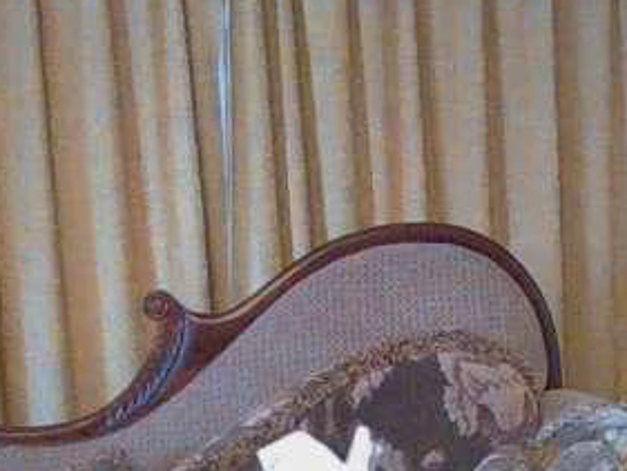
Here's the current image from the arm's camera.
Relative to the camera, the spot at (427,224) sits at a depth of 1.85 m.
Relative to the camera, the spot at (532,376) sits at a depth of 1.60 m.
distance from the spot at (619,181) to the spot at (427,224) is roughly 0.84 m
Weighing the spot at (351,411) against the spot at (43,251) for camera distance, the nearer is the spot at (351,411).
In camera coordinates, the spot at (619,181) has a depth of 2.43 m.
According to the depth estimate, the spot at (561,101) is 2.40 m from the camera.
